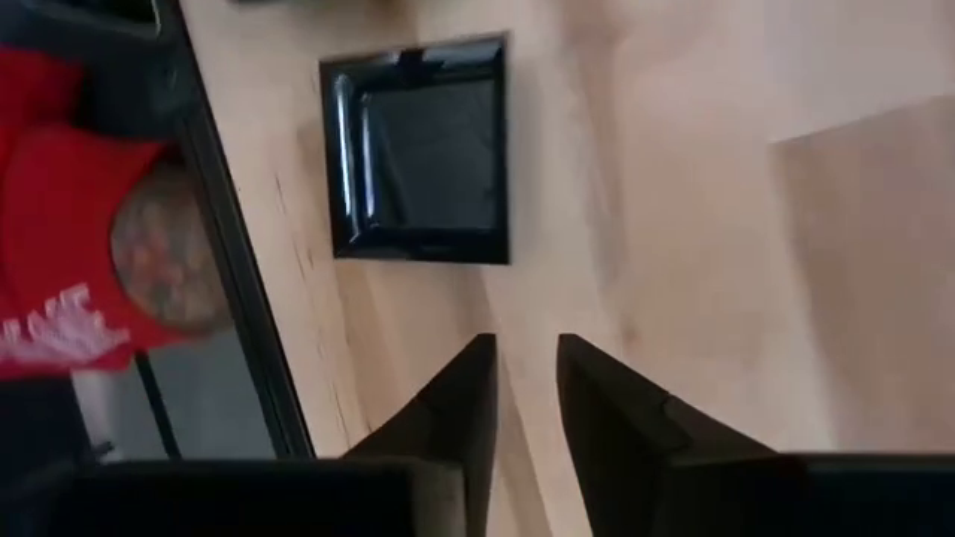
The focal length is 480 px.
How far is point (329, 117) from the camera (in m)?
0.153
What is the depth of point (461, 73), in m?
0.140
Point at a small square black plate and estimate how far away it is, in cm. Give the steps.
Location: (412, 99)
Opposite edges: (412, 48), (415, 258)
Size in the image = sqrt((415 - 412)**2 + (258 - 48)**2) = 210 px
Physical size ~ 6.2 cm
Depth = focal length * physical size / size in the image = 480 * 6.2 / 210 = 14.2 cm
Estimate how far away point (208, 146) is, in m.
0.192
